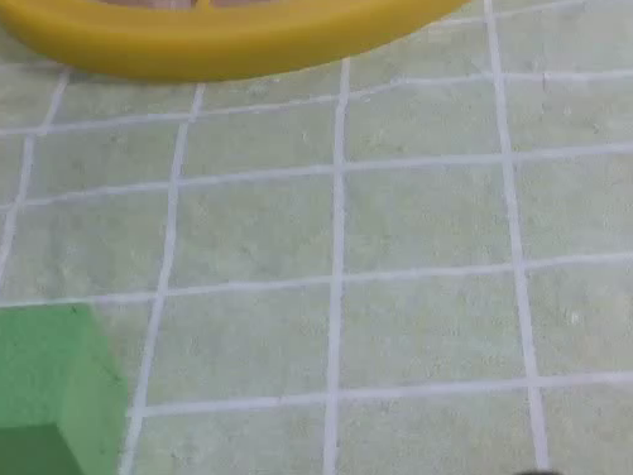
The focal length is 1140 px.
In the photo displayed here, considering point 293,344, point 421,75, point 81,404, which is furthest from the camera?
point 421,75

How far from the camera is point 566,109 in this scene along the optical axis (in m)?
0.34

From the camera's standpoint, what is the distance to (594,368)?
26.9cm

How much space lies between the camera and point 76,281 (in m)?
0.32

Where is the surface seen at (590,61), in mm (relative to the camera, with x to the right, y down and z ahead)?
(86, -55, 357)

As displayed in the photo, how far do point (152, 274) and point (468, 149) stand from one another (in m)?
0.10

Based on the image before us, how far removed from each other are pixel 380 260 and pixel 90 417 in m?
0.09

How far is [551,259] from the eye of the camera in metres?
0.30

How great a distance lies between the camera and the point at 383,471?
25.7 centimetres

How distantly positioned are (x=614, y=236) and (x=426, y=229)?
0.164ft

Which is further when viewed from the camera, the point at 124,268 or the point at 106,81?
the point at 106,81

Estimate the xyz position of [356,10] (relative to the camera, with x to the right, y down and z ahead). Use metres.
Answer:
(0.013, -0.073, 0.371)

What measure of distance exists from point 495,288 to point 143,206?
10.9 cm

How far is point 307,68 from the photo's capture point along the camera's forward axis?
37.5cm

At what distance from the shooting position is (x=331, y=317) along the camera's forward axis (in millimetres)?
294

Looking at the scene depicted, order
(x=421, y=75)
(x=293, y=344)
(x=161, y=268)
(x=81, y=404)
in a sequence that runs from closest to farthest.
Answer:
(x=81, y=404), (x=293, y=344), (x=161, y=268), (x=421, y=75)

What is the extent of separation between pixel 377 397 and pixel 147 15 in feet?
0.56

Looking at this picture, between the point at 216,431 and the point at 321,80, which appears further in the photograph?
the point at 321,80

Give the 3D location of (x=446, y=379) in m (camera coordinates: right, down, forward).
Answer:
(0.031, 0.034, 0.273)

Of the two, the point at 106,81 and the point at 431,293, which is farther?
the point at 106,81

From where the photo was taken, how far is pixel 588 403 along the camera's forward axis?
262 millimetres

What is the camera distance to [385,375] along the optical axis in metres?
0.28

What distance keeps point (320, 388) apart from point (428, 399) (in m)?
0.03
